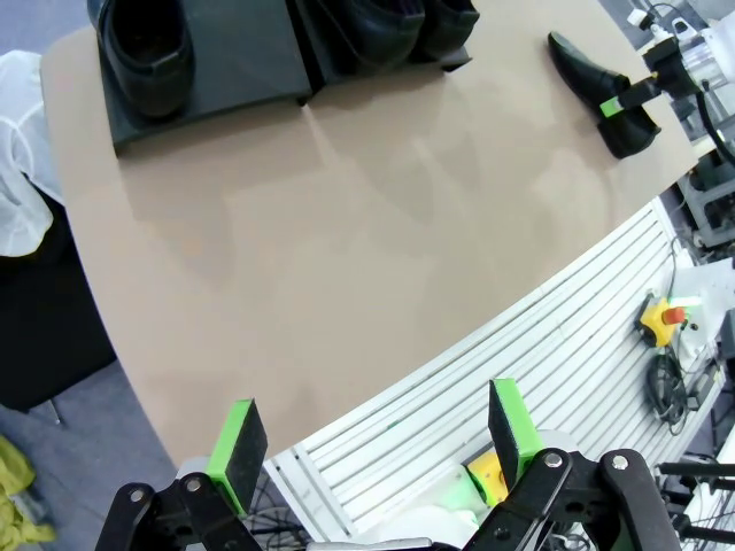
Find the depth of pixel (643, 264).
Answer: 79.9 cm
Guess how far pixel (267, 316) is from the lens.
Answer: 41.1 cm
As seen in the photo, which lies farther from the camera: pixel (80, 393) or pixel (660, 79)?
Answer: Pixel (80, 393)
